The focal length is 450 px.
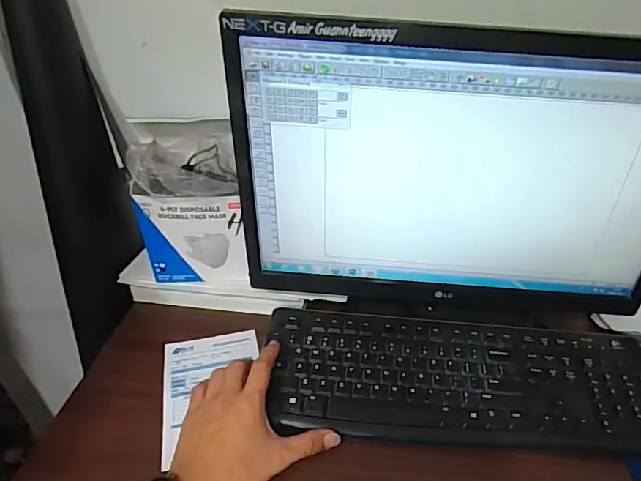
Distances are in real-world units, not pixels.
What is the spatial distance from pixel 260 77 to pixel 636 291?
43.8cm

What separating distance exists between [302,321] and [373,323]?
85 millimetres

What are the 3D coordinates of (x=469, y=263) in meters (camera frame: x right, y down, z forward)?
(0.166, 0.026, 0.481)

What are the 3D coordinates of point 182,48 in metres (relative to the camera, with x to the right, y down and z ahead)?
(-0.143, -0.201, 0.514)

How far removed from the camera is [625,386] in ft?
1.461

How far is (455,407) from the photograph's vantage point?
0.434 m

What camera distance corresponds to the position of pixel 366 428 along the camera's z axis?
1.409 feet

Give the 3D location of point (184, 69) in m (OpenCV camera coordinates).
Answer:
(-0.144, -0.182, 0.524)

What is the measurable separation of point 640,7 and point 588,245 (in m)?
0.685

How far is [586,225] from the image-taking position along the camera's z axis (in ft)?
1.394

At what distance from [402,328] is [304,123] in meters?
0.257

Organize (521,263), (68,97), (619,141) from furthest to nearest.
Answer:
1. (68,97)
2. (521,263)
3. (619,141)

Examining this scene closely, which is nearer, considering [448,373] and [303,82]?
[303,82]

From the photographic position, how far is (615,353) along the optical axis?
0.476 m

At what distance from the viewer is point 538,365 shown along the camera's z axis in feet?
1.536

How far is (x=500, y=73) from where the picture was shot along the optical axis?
0.371 metres

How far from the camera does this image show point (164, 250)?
1.780ft

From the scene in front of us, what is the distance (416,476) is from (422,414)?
6.2 cm

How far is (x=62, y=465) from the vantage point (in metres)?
0.418

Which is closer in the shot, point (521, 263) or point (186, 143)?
point (521, 263)

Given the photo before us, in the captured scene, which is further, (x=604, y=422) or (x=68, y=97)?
(x=68, y=97)

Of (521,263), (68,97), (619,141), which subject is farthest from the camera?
(68,97)

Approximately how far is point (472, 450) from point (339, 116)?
33.8 centimetres
